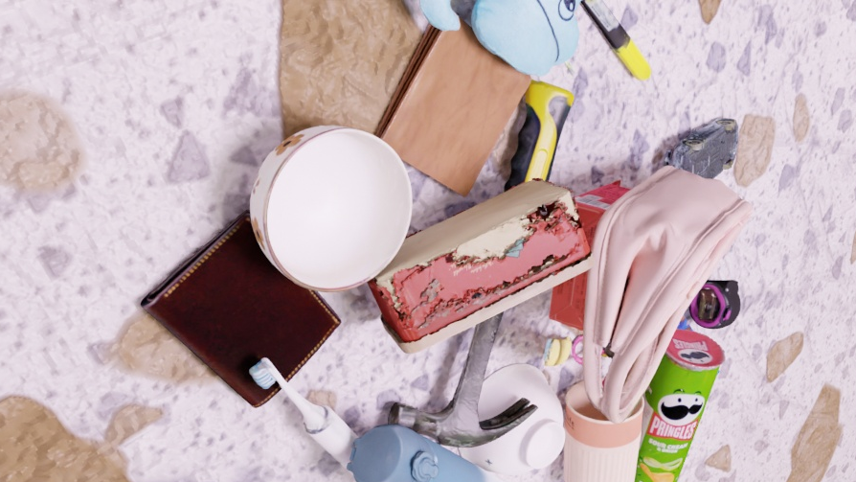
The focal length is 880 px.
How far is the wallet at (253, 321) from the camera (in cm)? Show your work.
Endpoints: (191, 255), (302, 366)
Actual size ≈ 11.3 cm
Apparent size = √((302 − 191)² + (366 − 255)²) = 157 px
Depth = focal length × actual size / apparent size = 880 × 11.3 / 157 = 63.3 cm
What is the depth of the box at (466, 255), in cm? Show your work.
Endpoints: (379, 309), (579, 217)
Actual size ≈ 17.1 cm
Apparent size = √((579 − 379)² + (309 − 217)²) = 220 px
Depth = focal length × actual size / apparent size = 880 × 17.1 / 220 = 68.4 cm
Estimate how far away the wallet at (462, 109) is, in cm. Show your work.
Endpoints: (476, 38), (405, 162)
Actual size ≈ 11.2 cm
Apparent size = √((476 − 405)² + (162 − 38)²) = 143 px
Depth = focal length × actual size / apparent size = 880 × 11.2 / 143 = 68.9 cm
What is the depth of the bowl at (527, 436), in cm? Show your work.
Endpoints: (511, 364), (511, 475)
Actual size ≈ 10.9 cm
Apparent size = 475 − 364 = 111 px
Depth = focal length × actual size / apparent size = 880 × 10.9 / 111 = 86.4 cm
